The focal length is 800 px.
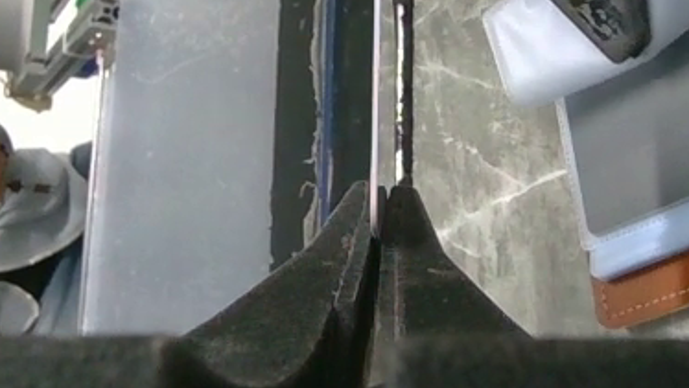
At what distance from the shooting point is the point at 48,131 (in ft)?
3.929

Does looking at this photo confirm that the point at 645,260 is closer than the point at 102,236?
Yes

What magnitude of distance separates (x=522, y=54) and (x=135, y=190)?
48.5cm

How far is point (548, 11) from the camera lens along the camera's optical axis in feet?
0.777

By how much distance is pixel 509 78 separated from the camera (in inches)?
9.94

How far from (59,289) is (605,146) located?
1.002 meters

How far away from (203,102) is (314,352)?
48.5 centimetres

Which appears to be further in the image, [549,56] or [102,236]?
[102,236]

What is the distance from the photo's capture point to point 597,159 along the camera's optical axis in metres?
0.236

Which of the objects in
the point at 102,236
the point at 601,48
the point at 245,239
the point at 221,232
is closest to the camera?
the point at 601,48

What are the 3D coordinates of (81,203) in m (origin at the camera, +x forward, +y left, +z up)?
(1.153, 0.361, -0.009)

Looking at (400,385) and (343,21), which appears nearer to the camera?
(400,385)

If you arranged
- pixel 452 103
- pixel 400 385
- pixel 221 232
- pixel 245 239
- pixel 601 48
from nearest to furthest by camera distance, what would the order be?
1. pixel 400 385
2. pixel 601 48
3. pixel 452 103
4. pixel 245 239
5. pixel 221 232

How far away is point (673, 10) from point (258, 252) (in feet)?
0.960

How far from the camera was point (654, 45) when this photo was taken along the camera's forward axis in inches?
7.72

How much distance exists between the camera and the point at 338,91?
1.250ft

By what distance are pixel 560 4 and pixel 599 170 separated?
0.056 m

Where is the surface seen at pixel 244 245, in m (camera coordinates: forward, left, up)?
(0.461, 0.055, -0.027)

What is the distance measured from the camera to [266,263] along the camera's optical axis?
43.1 centimetres

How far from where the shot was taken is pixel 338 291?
0.311 feet

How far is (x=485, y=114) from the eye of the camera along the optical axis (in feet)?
0.935

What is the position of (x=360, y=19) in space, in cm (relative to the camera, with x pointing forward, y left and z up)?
(36.7, -0.8, 8.2)

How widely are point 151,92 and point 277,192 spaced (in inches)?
10.90
